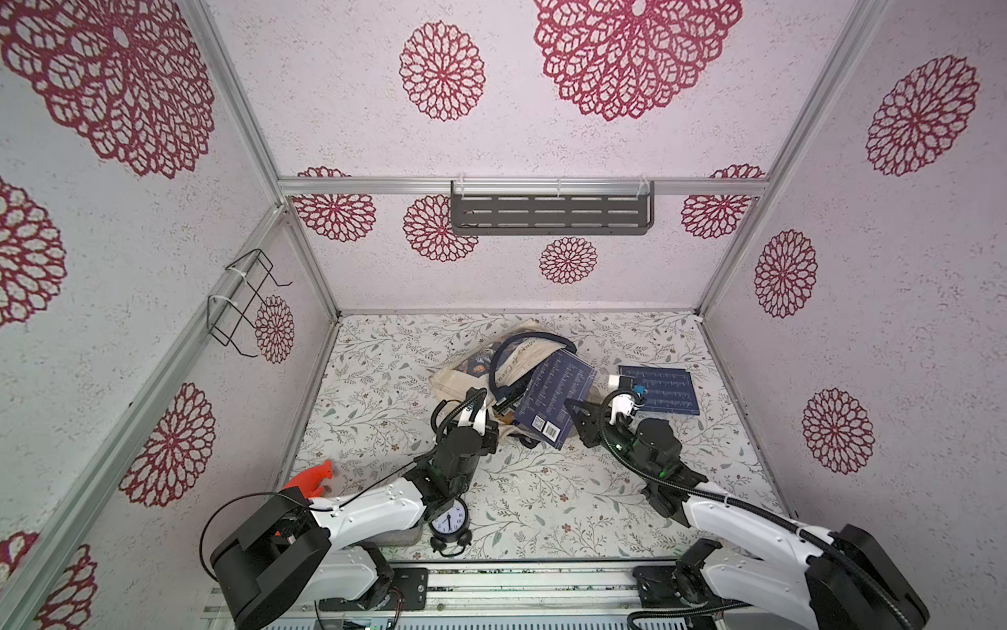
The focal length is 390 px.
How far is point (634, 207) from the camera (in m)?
0.951
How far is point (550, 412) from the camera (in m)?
0.806
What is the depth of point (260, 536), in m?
0.439
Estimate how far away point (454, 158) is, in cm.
91.2
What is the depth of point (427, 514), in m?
0.615
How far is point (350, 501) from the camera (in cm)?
51.2
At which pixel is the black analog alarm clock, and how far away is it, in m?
(449, 532), 0.801 m
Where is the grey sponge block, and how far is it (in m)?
(400, 538), 0.783 m
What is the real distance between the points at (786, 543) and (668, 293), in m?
0.894
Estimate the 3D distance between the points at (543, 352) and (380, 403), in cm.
47.6
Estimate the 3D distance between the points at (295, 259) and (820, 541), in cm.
121.5
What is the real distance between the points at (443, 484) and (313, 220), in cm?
79.2
